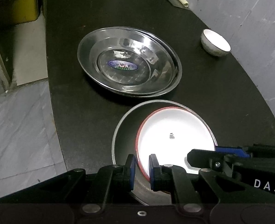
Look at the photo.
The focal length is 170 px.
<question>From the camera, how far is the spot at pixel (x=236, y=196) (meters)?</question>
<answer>0.061</answer>
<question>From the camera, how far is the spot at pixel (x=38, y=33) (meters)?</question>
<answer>1.296</answer>
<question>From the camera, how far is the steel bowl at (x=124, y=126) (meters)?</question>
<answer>0.180</answer>
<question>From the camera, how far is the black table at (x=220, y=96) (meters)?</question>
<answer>0.326</answer>
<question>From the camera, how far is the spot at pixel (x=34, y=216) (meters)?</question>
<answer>0.046</answer>
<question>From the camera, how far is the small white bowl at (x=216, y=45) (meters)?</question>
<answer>0.388</answer>
